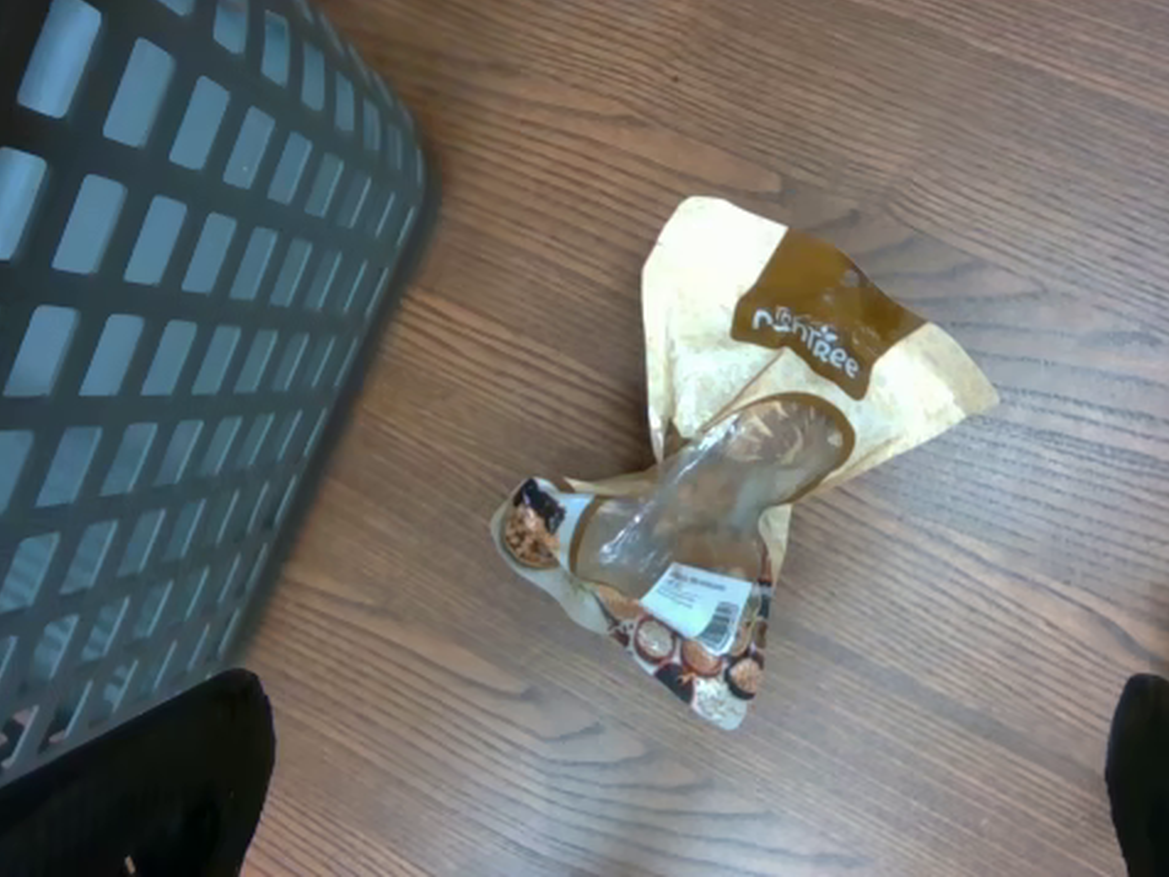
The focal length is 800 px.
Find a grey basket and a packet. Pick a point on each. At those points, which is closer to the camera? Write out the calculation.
Grey basket: at (168, 197), depth ~ 23.8 cm
Packet: at (806, 381), depth ~ 32.6 cm
Depths: 23.8 < 32.6
Closer to the camera: grey basket
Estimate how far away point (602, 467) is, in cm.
40.2
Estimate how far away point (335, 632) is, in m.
0.43
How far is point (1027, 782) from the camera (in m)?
0.37
